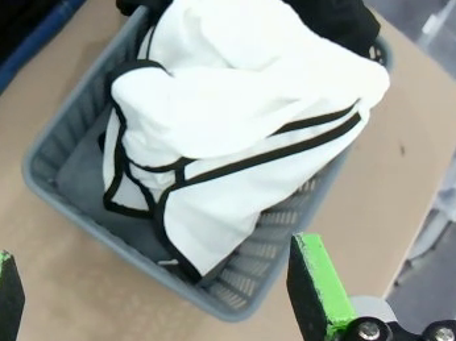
1. Teleop here, how wide is the white garment seen at [233, 88] so I can set the jaws?
Options: 28.6 cm | 18.1 cm | 11.4 cm | 7.2 cm
18.1 cm
2. What's the camera depth reading for the white garment seen at [233, 88]?
Options: 63.1 cm | 38.2 cm
38.2 cm
